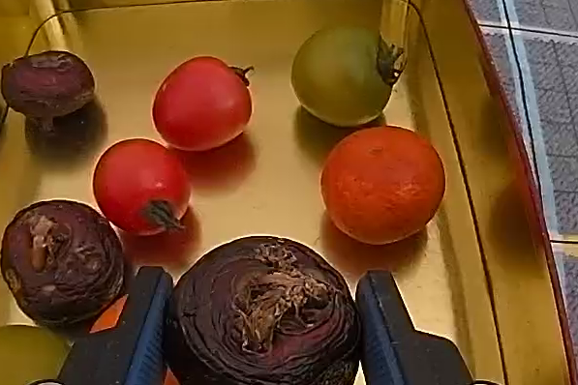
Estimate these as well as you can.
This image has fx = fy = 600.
For my lab report, what is the width of the orange @ (384, 178) (cm)? Say it as you would aloud.
=> four centimetres
closer to camera: the dark purple fruit @ (260, 340) or the orange @ (384, 178)?
=> the dark purple fruit
